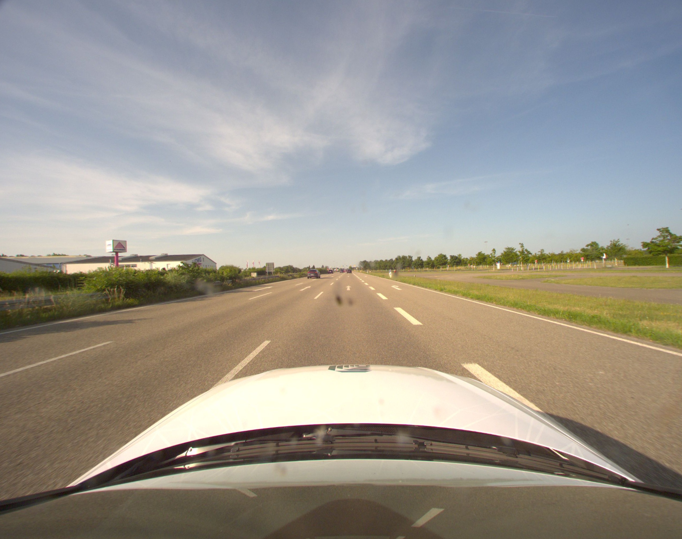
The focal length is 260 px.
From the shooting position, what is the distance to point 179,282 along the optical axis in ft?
49.9

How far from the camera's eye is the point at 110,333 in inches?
248

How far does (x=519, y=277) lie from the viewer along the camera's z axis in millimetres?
37687

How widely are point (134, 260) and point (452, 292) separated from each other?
91188 mm

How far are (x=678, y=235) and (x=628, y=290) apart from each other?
118 feet

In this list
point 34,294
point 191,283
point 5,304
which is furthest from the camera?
point 191,283

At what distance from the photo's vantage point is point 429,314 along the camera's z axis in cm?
836

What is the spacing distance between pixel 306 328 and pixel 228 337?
1832mm

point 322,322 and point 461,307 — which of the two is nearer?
point 322,322

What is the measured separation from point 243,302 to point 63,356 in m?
7.33

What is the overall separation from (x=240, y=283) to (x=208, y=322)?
16652mm

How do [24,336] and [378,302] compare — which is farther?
[378,302]

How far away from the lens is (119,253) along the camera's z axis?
46347mm

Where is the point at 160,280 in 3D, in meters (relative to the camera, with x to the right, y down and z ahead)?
(-10.02, 0.65, 13.82)

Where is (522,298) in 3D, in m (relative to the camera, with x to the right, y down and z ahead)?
(8.23, 1.42, 11.91)

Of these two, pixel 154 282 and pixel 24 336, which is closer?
pixel 24 336

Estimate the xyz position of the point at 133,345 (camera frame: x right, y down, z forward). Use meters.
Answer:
(-4.40, 1.59, 5.28)

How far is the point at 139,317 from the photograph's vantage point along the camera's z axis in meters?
8.53

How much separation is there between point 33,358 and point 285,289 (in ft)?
49.5

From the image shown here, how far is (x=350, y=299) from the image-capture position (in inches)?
504

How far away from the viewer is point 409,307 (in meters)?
9.90

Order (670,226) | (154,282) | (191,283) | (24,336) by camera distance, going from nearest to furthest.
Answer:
(24,336)
(154,282)
(191,283)
(670,226)

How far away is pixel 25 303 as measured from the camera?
322 inches
